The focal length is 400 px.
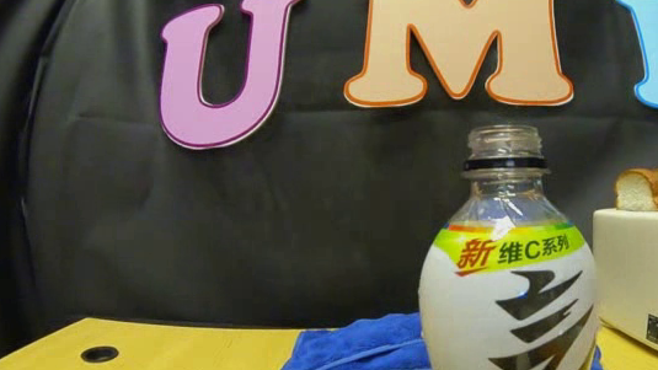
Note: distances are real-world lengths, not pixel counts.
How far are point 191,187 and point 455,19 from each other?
19.72 inches

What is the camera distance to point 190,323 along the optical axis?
607 mm

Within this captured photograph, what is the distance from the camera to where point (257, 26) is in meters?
0.61

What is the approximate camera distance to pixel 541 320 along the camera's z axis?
8.7 centimetres

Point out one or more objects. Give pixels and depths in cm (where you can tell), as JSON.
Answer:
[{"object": "water bottle", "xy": [509, 358]}, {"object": "blue towel", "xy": [348, 358], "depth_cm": 29.8}]

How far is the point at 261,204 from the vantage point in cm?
58.9

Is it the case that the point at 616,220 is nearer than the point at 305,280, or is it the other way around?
the point at 616,220

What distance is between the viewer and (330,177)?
570mm

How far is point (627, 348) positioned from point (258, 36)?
70.2 centimetres

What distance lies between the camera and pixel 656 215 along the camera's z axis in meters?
0.26

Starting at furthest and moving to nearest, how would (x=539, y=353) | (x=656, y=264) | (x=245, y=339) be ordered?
(x=245, y=339)
(x=656, y=264)
(x=539, y=353)

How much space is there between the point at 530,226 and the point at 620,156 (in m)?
0.55

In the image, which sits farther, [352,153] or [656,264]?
[352,153]

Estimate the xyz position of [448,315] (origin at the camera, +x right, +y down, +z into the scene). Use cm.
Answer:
(3.2, 4.2, 10.2)

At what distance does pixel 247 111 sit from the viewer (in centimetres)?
60.2

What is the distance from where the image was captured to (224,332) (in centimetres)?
53.2

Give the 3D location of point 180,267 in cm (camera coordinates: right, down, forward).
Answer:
(-25.6, 13.9, 61.1)

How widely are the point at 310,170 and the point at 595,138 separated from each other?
43.5 cm
